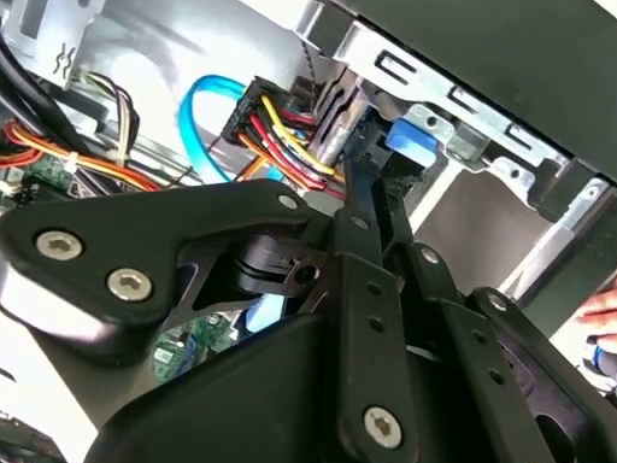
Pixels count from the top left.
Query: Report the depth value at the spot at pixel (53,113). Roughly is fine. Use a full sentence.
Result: The depth of the spot at pixel (53,113) is 21 centimetres.
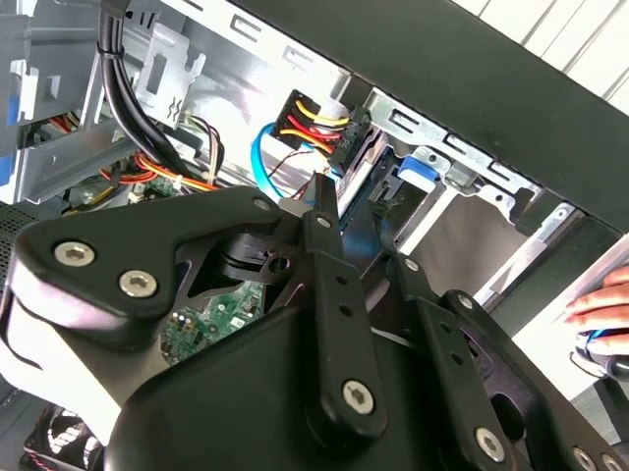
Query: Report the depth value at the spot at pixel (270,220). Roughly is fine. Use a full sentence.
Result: The depth of the spot at pixel (270,220) is 11 centimetres.
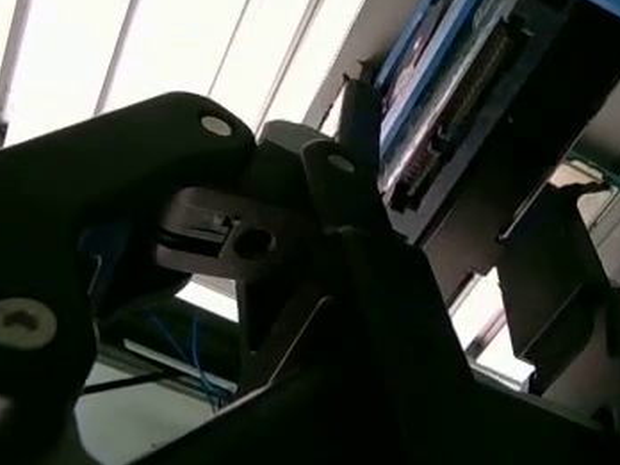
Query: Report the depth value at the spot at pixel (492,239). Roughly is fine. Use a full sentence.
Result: The depth of the spot at pixel (492,239) is 13 centimetres.
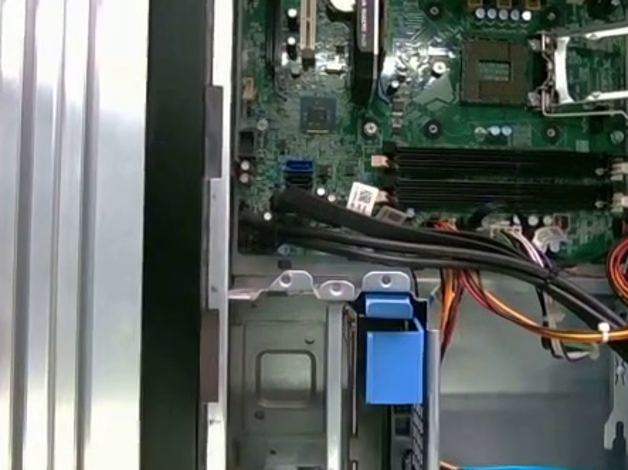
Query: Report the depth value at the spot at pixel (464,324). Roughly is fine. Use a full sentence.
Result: The depth of the spot at pixel (464,324) is 35 centimetres.
